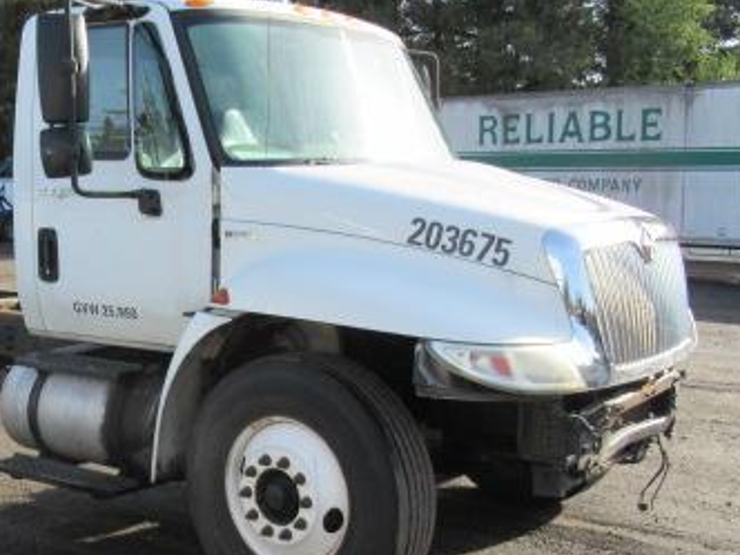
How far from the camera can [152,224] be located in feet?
17.0

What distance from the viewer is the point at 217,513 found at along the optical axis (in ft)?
15.5

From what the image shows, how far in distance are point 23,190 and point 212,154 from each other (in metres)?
1.41

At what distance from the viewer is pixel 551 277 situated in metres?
4.31

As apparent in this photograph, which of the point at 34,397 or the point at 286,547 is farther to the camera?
the point at 34,397

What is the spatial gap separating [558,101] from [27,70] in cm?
1953

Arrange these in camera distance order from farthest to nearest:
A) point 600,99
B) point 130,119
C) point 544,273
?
point 600,99
point 130,119
point 544,273

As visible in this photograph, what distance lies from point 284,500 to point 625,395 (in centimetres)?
147

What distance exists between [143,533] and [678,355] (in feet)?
9.44

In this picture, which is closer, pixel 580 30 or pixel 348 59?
pixel 348 59

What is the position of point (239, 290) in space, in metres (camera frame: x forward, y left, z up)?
(4.70, 0.56, -0.06)

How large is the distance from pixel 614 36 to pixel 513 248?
3847 centimetres

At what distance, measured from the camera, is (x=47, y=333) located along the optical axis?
19.0 feet

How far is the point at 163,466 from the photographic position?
5.00 meters

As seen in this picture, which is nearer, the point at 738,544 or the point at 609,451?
the point at 609,451

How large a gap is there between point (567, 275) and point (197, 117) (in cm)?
180

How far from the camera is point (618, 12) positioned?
134 ft

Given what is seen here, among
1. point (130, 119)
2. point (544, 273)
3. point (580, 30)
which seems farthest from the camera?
point (580, 30)

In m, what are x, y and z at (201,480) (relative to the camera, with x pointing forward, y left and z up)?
(4.74, 0.73, -0.88)

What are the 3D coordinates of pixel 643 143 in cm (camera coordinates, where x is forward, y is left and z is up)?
(2294, -539, 265)

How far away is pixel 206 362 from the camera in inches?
200

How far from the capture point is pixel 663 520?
20.7 ft

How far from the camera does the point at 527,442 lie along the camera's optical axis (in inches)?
178
